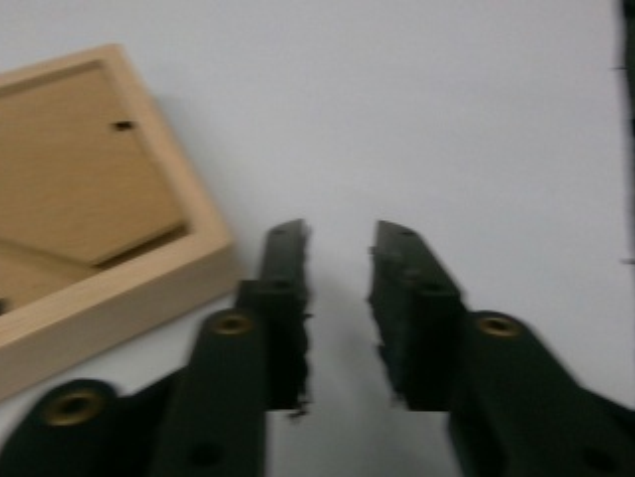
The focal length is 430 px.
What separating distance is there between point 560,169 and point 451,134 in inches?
1.88

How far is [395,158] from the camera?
19.0 centimetres

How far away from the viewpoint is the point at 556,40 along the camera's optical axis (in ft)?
0.814

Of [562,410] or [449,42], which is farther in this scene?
[449,42]

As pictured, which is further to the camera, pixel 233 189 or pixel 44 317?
pixel 233 189

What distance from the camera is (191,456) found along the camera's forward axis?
47mm

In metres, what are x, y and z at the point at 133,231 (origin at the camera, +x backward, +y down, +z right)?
(-0.142, -0.002, -0.062)

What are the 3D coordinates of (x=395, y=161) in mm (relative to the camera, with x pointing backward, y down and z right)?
(-189, -33, 34)

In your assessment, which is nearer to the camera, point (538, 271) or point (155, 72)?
point (538, 271)

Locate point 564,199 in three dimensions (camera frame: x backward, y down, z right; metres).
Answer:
(-0.178, -0.016, 0.100)

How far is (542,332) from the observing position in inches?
5.67

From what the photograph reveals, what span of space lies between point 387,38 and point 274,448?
22.0 centimetres

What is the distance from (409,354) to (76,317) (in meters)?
0.095

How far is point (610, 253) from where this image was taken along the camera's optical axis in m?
0.163

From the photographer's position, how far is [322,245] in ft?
0.532

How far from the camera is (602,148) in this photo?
19.7 cm

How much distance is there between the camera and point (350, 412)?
0.418 feet

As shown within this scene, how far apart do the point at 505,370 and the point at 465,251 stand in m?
0.106

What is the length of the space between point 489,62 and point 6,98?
23.5 centimetres

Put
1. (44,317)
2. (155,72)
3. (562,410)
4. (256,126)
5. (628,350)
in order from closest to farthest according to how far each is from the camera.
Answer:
(562,410) → (44,317) → (628,350) → (256,126) → (155,72)

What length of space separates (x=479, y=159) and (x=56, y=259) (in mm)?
170

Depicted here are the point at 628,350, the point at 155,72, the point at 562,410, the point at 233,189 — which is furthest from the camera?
the point at 155,72

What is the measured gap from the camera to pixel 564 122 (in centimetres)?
20.7
